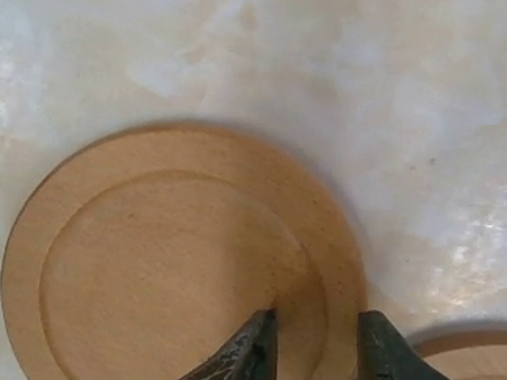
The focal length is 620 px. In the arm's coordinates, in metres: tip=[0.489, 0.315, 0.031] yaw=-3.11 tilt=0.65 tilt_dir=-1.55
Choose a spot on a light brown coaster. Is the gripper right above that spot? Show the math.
Light brown coaster: at (144, 272)
Spot straight below the gripper: (316, 308)
Error right in the image ≈ -0.042 m
Error up in the image ≈ 0.009 m
Image right, in the arm's axes = (cos(yaw), sin(yaw)) = (cos(-3.11), sin(-3.11)) = (-1.000, -0.032)
Image up, in the arm's axes = (-sin(yaw), cos(yaw)) = (0.032, -1.000)
Move = error right * image right + error up * image up = -0.042 * (-1.000, -0.032) + 0.009 * (0.032, -1.000) = (0.042, -0.008) m
New position = tip + move = (0.489, 0.315) + (0.042, -0.008) = (0.531, 0.307) m
Distance to move = sqrt(0.042^2 + (-0.008)^2) = 0.043 m
Lined up (within 0.02 m)? 0.043 >= 0.02, so no
